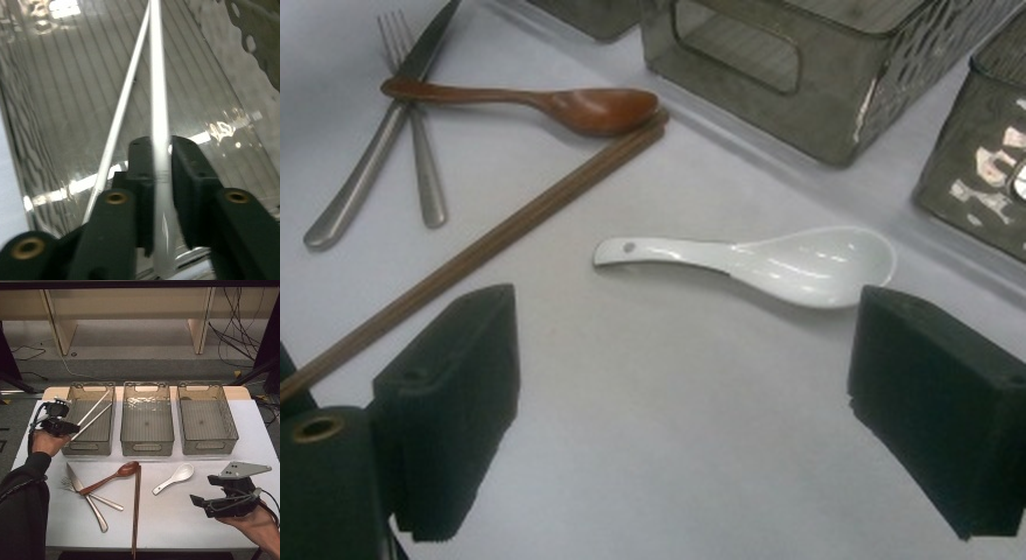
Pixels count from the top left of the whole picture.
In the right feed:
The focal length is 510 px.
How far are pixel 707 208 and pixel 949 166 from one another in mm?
109

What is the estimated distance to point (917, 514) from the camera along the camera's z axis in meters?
0.181

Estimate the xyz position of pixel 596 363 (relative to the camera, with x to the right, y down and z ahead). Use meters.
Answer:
(-0.025, 0.036, 0.222)

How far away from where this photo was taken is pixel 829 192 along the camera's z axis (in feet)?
0.860

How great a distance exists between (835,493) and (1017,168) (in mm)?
146

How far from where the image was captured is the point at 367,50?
370mm

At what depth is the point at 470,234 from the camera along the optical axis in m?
0.268

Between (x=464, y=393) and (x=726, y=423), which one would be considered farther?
(x=726, y=423)

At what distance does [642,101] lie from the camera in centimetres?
28.6

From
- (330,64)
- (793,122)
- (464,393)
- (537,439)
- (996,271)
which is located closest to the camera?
(464,393)

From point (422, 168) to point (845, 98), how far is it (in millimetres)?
233

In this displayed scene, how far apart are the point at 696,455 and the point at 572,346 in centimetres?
7.2

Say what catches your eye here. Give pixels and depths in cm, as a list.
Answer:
- white spoon (757, 260): 23.0 cm

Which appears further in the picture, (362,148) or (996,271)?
(362,148)

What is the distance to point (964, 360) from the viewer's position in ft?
0.243

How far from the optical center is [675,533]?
0.184 m

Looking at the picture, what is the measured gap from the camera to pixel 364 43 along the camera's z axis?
37.5 cm

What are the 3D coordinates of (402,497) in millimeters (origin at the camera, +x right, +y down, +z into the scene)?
(-34, 29, 67)
